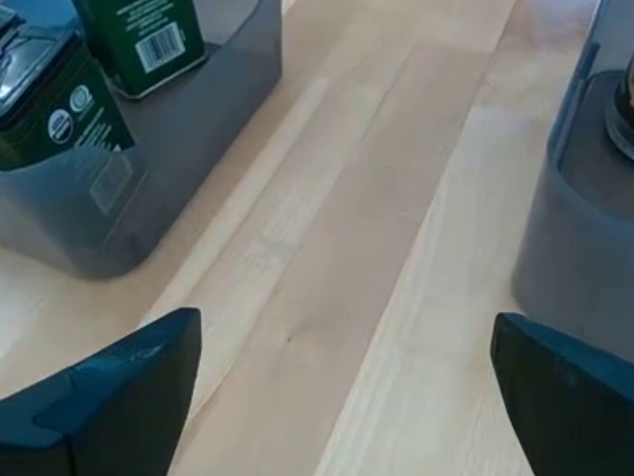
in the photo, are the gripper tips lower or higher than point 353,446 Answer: higher
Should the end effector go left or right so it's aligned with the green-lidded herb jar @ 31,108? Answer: left
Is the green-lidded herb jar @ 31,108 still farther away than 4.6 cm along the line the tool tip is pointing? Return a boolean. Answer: true
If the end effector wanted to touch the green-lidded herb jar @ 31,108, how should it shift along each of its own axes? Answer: 11.0 cm left / 3.7 cm up / 10.2 cm forward
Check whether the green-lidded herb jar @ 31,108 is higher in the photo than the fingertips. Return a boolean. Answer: true
